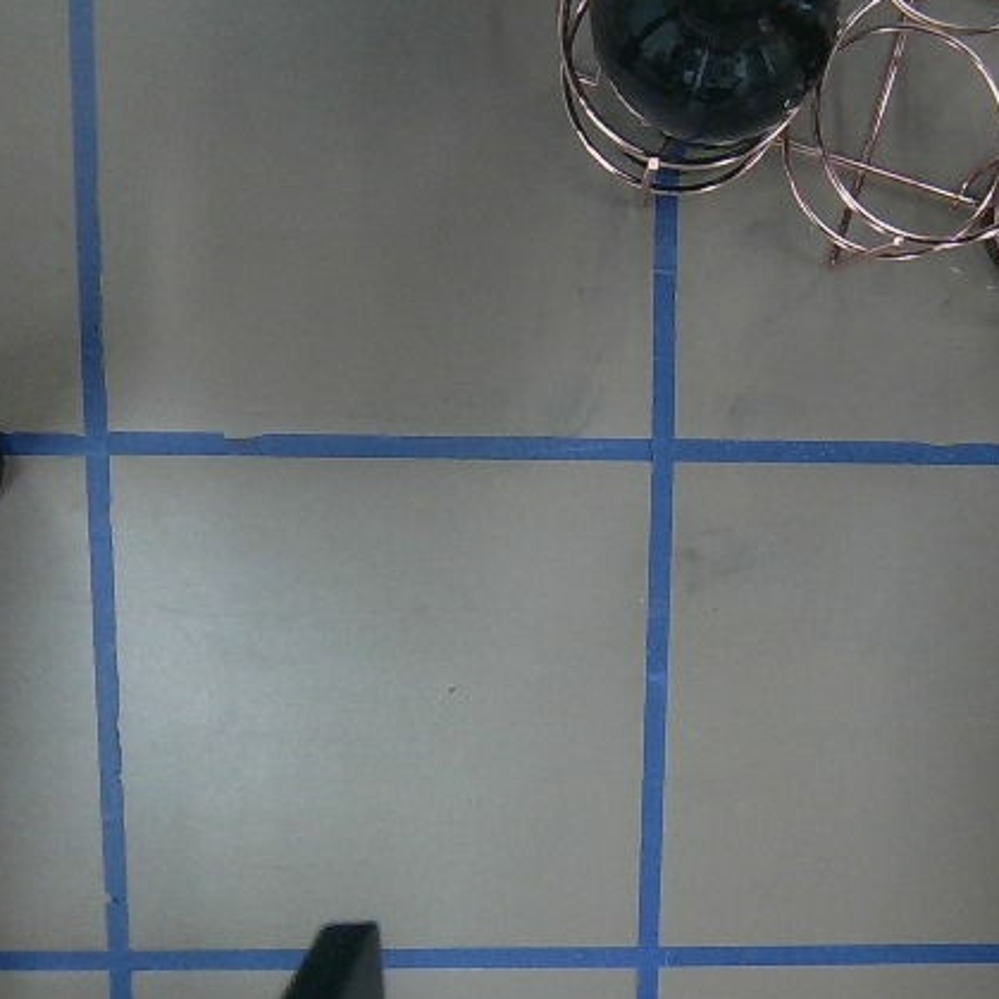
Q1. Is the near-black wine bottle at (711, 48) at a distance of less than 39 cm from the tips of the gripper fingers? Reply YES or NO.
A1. YES.

